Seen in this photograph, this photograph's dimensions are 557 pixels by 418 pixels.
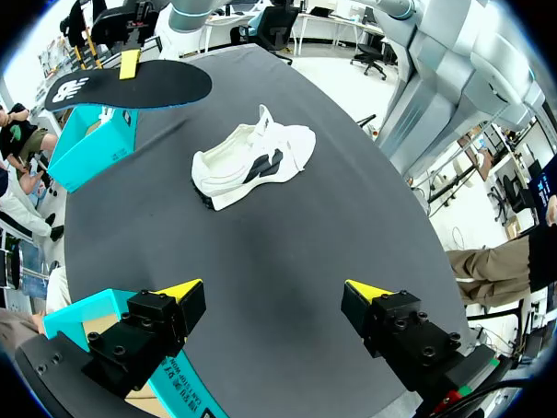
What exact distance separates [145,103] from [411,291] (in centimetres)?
58.4

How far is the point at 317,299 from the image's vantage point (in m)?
0.326

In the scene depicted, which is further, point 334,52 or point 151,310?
point 334,52

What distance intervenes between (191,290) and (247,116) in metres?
0.524

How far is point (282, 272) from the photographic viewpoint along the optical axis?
0.343m

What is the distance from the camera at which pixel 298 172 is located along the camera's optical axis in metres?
0.436

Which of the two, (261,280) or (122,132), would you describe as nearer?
(261,280)

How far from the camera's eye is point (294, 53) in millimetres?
2324

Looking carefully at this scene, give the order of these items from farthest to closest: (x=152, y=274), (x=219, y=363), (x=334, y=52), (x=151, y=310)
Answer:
(x=334, y=52), (x=152, y=274), (x=219, y=363), (x=151, y=310)

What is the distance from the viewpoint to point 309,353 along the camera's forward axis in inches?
11.07

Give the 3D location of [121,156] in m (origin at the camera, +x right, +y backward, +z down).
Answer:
(-0.449, -0.410, -0.154)

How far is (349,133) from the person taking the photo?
51.3cm

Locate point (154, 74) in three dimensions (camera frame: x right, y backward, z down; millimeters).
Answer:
(-160, -168, -176)

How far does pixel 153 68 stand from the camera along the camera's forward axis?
0.546 feet

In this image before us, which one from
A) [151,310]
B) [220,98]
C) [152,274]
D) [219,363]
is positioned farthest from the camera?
[220,98]

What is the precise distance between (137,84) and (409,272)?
0.597m

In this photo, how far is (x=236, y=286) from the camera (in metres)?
0.325

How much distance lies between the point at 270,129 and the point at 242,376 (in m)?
0.451

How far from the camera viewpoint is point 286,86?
1.960 feet

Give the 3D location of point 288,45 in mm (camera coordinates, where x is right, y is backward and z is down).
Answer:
(191, -2464, -2807)

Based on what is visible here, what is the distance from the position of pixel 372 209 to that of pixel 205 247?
0.369 meters

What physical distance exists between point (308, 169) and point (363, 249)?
0.217 m

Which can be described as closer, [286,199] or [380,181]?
[286,199]
